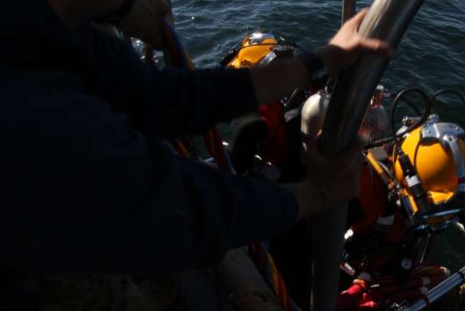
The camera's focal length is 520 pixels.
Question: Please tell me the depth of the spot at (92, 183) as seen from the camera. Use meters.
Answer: 0.542

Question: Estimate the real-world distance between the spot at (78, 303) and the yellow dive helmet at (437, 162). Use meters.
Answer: 0.976

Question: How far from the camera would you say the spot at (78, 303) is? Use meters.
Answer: 0.859

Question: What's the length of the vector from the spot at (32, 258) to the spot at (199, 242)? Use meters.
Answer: 0.175

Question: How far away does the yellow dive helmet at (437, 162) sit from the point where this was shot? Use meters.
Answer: 1.465

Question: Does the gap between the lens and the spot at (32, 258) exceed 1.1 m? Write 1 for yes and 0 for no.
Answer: 0

